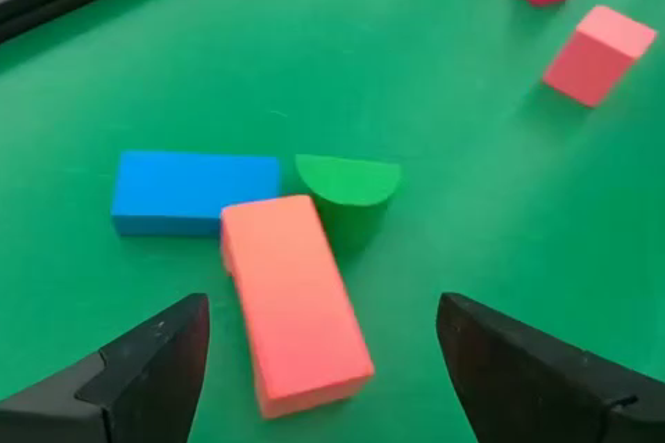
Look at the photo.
**I'm wondering how far the green half-round seen at (x=349, y=185) is from the pink bar seen at (x=293, y=300).
A) 9 centimetres
B) 1 centimetre
C) 3 centimetres
D) 5 centimetres**
D

**Which of the blue bar seen at (x=190, y=192) or the pink bar seen at (x=293, y=300) is the shorter distance from the camera?
A) the blue bar
B) the pink bar**
B

**Compute the real length of the green half-round seen at (x=349, y=185).
A) 2 centimetres
B) 3 centimetres
C) 7 centimetres**
B

**Find the distance between the green half-round seen at (x=349, y=185) and the camera.
A) 15 centimetres
B) 66 centimetres
C) 7 centimetres
D) 32 centimetres**
A

